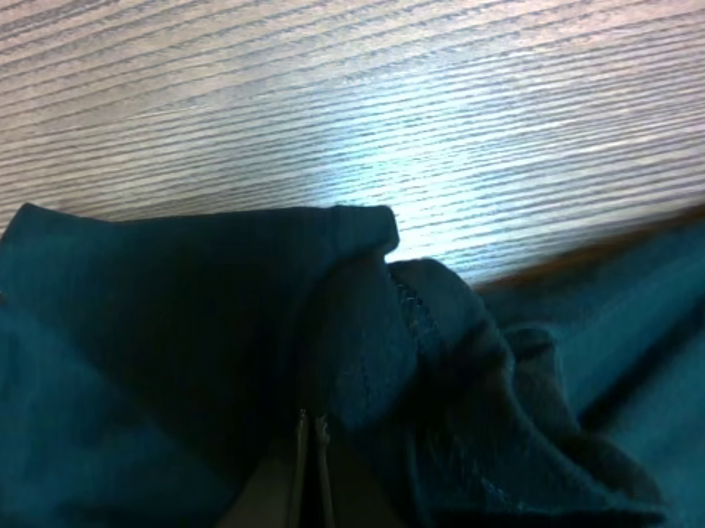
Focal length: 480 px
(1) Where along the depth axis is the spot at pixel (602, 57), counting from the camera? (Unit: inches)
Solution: Its depth is about 8.5 inches.
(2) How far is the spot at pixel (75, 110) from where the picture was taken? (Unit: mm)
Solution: Estimated at 195 millimetres.
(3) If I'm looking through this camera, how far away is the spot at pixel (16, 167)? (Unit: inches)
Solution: That's 7.6 inches.
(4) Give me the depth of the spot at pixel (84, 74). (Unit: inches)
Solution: Depth: 7.7 inches.
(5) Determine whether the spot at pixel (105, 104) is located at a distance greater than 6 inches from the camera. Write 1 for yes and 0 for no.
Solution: 1
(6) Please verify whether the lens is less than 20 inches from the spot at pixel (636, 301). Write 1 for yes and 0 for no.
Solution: 1
